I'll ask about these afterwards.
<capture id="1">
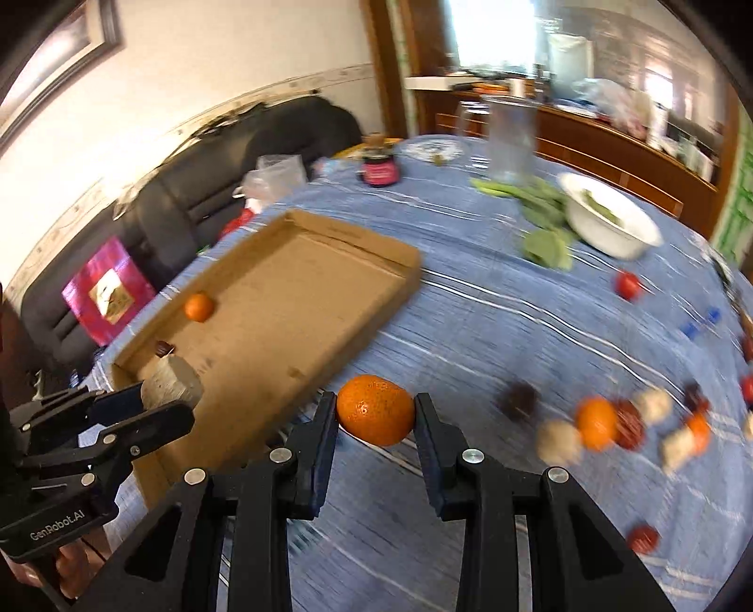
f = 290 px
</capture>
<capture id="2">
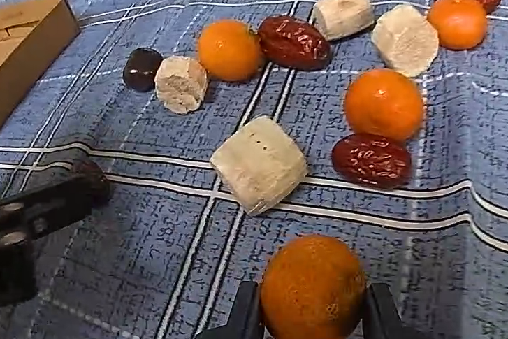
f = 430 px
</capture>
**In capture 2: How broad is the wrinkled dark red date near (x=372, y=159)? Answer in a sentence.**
The width across the wrinkled dark red date near (x=372, y=159) works out to 2.0 cm.

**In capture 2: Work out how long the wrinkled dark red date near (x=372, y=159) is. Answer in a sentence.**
The estimated length of the wrinkled dark red date near (x=372, y=159) is 3.3 cm.

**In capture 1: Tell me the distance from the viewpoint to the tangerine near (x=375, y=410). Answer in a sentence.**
The tangerine near (x=375, y=410) sits 10.3 cm from the camera.

